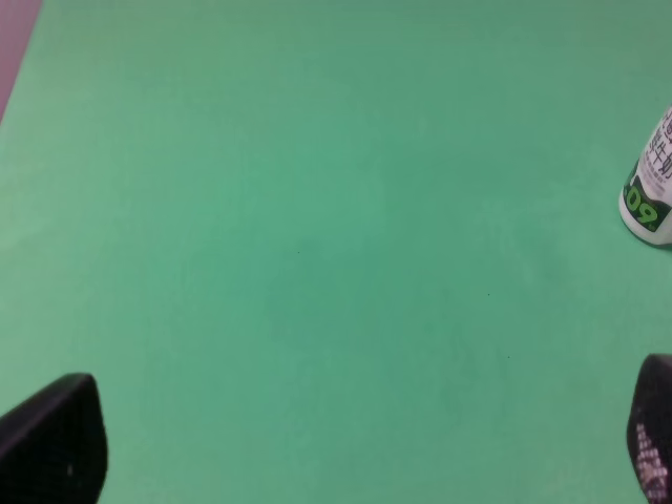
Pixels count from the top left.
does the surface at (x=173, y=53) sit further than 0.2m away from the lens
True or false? true
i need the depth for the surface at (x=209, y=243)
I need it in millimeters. 409mm or so.
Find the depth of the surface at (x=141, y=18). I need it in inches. 20.7in from the camera.
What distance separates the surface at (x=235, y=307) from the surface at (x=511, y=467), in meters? Just about 0.179m.
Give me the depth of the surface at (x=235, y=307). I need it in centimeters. Depth: 38.5cm.
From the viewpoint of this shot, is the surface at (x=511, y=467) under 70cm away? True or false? true
